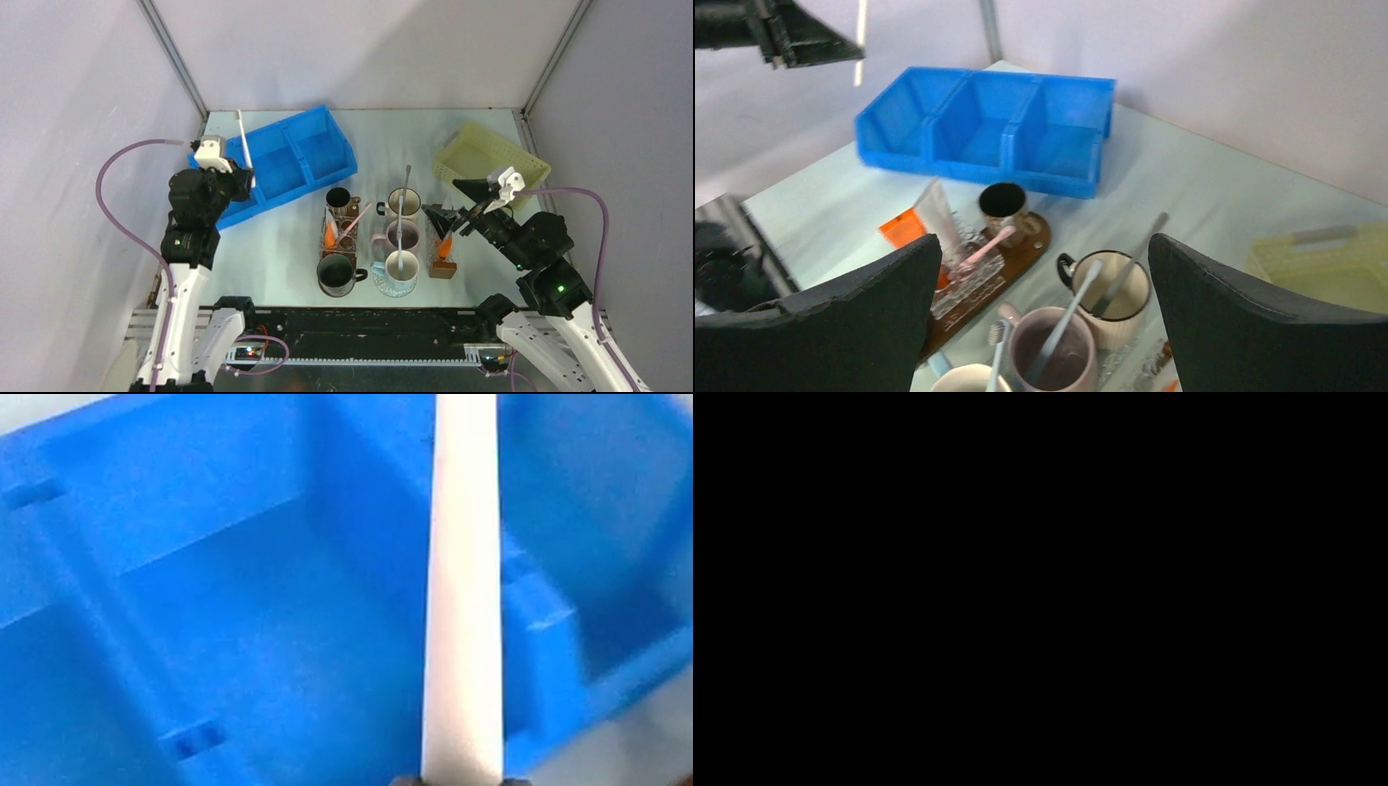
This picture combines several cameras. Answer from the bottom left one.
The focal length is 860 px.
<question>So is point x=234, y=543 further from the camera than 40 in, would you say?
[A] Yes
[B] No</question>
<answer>B</answer>
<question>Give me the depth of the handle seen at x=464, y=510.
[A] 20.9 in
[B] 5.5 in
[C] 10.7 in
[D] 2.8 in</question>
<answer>B</answer>
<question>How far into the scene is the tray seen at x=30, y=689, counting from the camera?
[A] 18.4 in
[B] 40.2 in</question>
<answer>A</answer>
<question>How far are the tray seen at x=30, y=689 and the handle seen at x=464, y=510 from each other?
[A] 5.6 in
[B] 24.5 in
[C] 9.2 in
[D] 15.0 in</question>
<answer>D</answer>
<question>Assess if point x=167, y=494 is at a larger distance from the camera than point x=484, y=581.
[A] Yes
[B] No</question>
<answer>A</answer>
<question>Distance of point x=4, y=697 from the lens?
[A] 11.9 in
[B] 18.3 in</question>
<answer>B</answer>
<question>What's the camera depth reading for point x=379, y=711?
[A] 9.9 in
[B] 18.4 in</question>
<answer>B</answer>
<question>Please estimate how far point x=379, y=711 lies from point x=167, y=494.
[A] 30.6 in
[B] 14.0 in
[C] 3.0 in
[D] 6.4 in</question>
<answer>D</answer>
